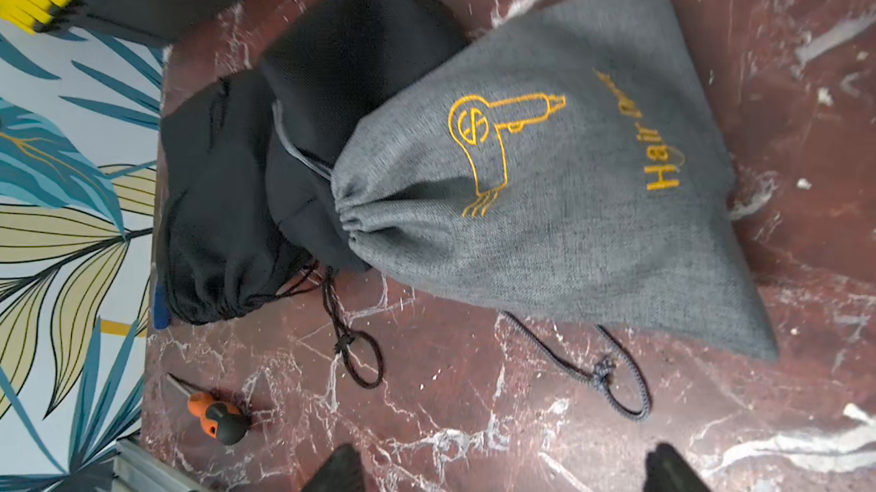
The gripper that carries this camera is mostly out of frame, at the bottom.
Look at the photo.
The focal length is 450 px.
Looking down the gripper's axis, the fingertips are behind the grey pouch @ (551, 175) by 131 mm.
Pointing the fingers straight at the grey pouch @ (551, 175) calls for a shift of 22 mm to the right and 7 mm up.
